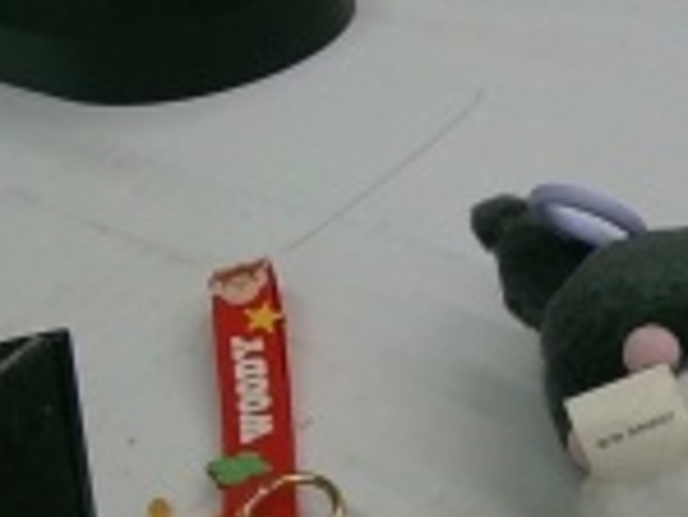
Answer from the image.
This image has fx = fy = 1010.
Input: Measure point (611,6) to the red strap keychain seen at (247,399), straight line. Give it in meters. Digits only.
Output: 0.268
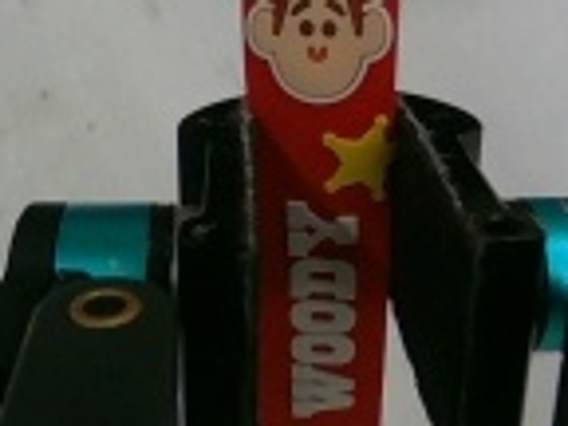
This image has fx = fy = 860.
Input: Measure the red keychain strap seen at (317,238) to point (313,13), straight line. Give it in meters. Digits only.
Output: 0.024
